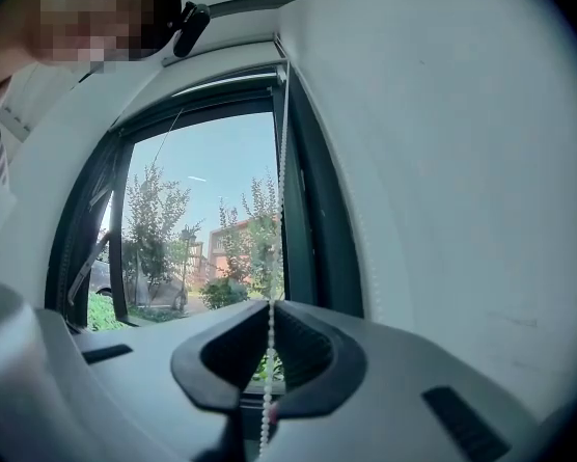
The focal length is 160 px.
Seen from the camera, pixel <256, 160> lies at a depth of 434 mm.
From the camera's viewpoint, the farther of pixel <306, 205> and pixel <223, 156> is pixel <223, 156>.
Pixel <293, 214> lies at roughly 243 mm from the camera.
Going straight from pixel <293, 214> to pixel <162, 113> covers 600 mm.
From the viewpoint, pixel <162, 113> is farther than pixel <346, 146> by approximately 179 mm.
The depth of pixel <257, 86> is 374 mm.
